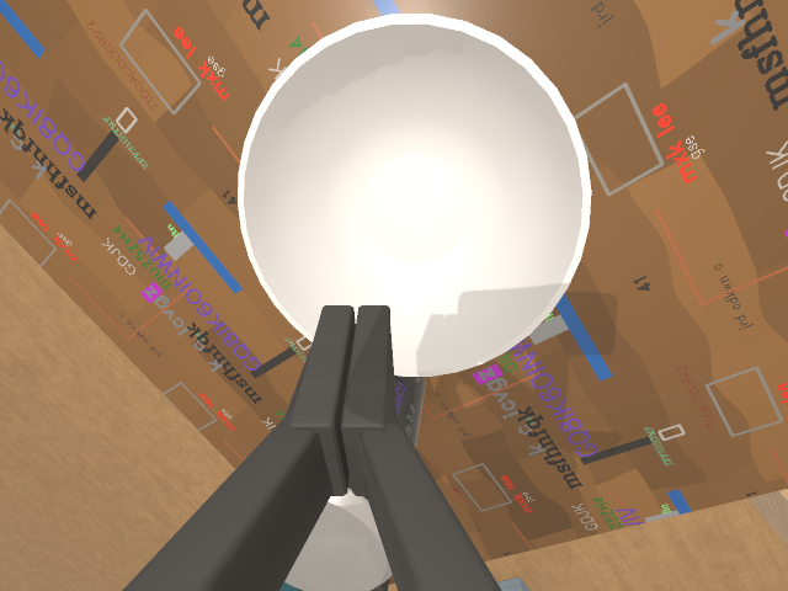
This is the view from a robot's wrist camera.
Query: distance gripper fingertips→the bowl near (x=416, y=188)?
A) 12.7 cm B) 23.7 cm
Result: A
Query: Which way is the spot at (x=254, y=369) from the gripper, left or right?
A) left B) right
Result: A
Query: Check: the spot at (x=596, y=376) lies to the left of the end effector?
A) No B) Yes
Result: A
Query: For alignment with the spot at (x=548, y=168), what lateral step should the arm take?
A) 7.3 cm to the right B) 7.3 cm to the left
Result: A
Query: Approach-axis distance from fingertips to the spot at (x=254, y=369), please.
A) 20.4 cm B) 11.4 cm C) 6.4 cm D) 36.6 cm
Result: B
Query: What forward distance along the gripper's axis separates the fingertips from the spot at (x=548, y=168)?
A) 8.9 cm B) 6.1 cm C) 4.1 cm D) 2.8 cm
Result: A
